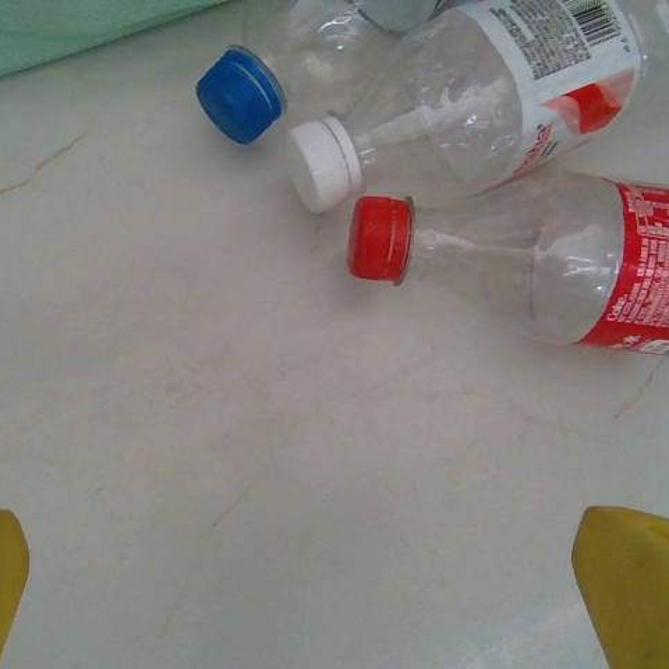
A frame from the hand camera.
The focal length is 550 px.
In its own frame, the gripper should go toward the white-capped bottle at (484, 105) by six centimetres to the right and six centimetres up.
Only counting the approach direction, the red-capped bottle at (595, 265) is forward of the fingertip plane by ten centimetres.
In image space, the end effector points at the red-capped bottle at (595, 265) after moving up.
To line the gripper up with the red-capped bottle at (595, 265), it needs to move ten centimetres to the right.
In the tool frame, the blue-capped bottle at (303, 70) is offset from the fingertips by zero centimetres to the right, seven centimetres up and eighteen centimetres forward.
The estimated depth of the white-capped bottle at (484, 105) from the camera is nineteen centimetres.
